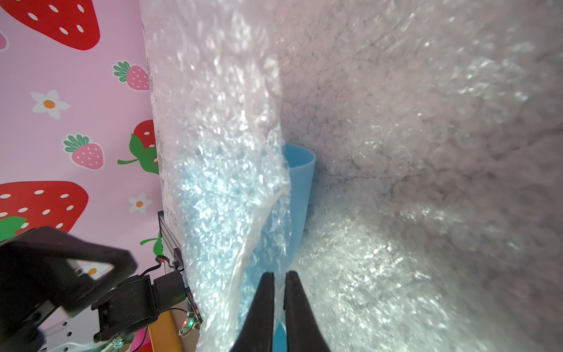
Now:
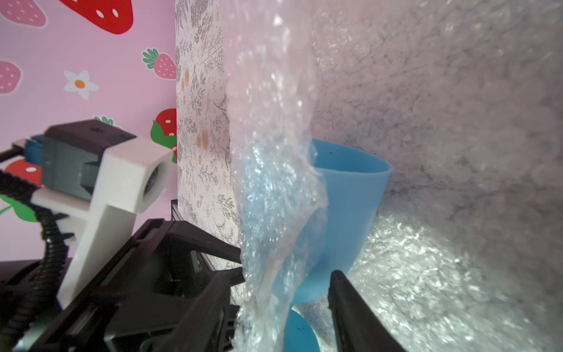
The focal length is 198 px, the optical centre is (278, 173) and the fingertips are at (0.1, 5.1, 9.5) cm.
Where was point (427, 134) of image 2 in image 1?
[351, 127]
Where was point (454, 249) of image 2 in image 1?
[382, 235]
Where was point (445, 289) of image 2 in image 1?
[380, 274]
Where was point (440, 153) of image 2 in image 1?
[362, 144]
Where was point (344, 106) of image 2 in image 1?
[285, 105]
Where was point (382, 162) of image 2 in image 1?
[309, 154]
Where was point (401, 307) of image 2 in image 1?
[346, 296]
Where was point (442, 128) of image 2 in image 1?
[361, 120]
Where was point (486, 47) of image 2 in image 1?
[387, 39]
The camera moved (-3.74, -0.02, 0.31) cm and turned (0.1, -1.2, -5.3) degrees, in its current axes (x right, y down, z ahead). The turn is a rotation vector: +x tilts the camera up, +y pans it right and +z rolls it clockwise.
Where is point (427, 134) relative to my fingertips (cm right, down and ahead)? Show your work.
Match in image 1: (351, 127)
Lens distortion: small
Corrected for the turn = (351, 127) rotated by (-0.1, 1.2, 5.3) degrees = (360, 134)
Parallax in x = 360 - 427 = -67 px
Pixels from centre = 360 - 278 = 82 px
Depth = (focal length * move right - pixels from centre * move ahead) / parallax = (198 * (-3.74) - 82 * 0.31) / (-67) = (-740.52 - 25.42) / (-67) = -765.94 / (-67) = 11.4 cm
Right of the camera: about 8.7 cm
Down from the camera: about -2.1 cm
From the fingertips = (right, down, depth) - fingertips = (8.7, -2.1, 11.4) - (0.1, 5.1, 9.5) = (8.6, -7.2, 1.9) cm
Between the fingers? no
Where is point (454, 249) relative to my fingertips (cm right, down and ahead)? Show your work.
Match in image 1: (382, 235)
Lens distortion: small
Corrected for the turn = (382, 235) rotated by (-0.1, 1.2, 5.3) degrees = (381, 246)
Parallax in x = 381 - 454 = -73 px
Pixels from centre = 381 - 278 = 103 px
Depth = (focal length * move right - pixels from centre * move ahead) / parallax = (198 * (-3.74) - 103 * 0.31) / (-73) = (-740.52 - 31.93) / (-73) = -772.45 / (-73) = 10.6 cm
Right of the camera: about 9.5 cm
Down from the camera: about 3.8 cm
From the fingertips = (right, down, depth) - fingertips = (9.5, 3.8, 10.6) - (0.1, 5.1, 9.5) = (9.4, -1.3, 1.1) cm
Between the fingers? no
